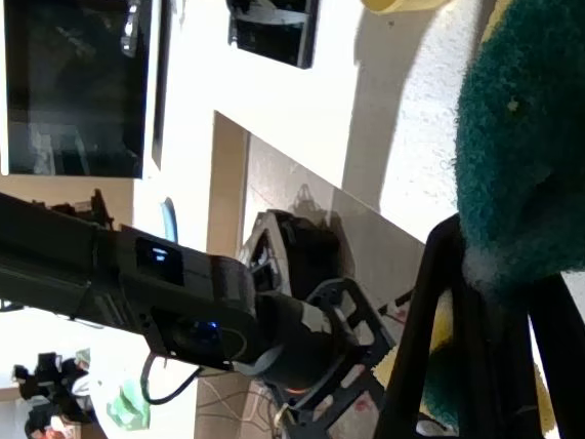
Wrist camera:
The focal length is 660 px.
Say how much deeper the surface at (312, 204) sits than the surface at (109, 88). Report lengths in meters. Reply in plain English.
By about 1.47 m.
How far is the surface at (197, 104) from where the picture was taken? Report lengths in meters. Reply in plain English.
Estimated at 1.26 m.
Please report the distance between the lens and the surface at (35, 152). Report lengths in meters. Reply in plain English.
That's 1.40 m.
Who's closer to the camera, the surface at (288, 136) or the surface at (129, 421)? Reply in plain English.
The surface at (288, 136) is closer.
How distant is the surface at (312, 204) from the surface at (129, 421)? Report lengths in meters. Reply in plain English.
Roughly 1.44 m.
